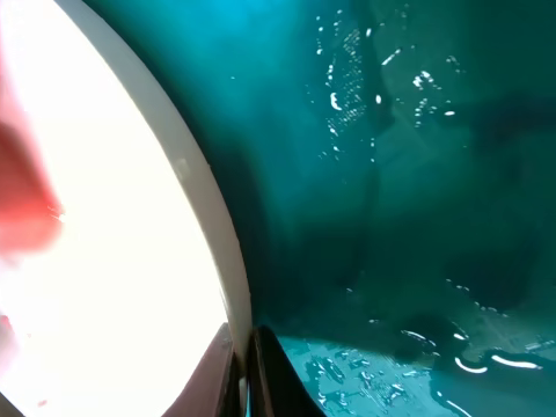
Q: Which is farther out, the spot at x=345, y=172 or the spot at x=97, y=188?
A: the spot at x=97, y=188
Q: Which is farther out, the spot at x=126, y=35 or the spot at x=121, y=308?
A: the spot at x=121, y=308
Q: Which is farther out, the spot at x=352, y=280 or the spot at x=109, y=216?
A: the spot at x=109, y=216
Q: Depth of the spot at x=316, y=96 from the viewer? Roughly is fine.
A: 7 centimeters
